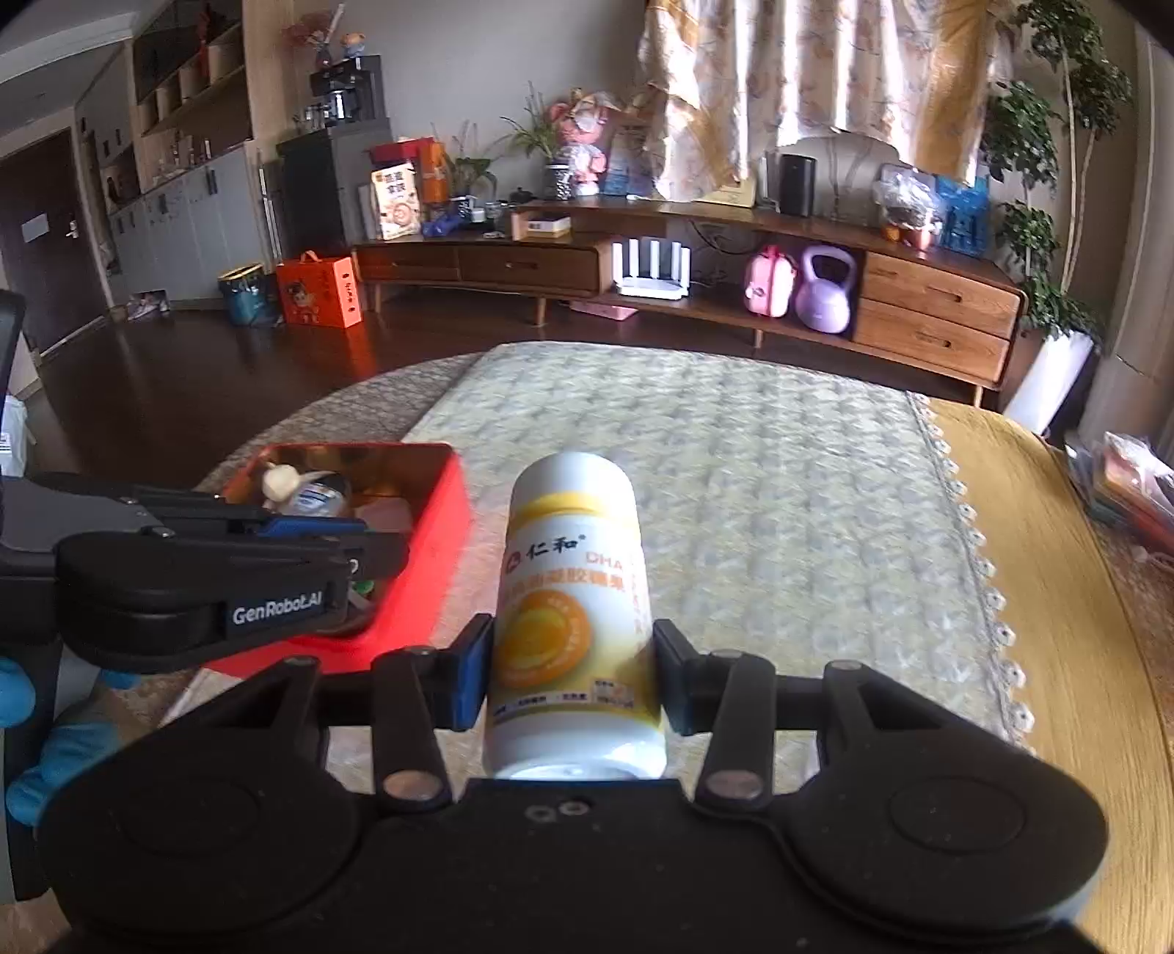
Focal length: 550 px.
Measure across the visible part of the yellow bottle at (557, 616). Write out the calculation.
True size ≈ 3.7 cm
Endpoints: (497, 616), (650, 616)
Size in the image = 650 - 497 = 153 px
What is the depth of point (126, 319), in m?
3.256
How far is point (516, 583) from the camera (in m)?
0.136
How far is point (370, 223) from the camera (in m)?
2.002
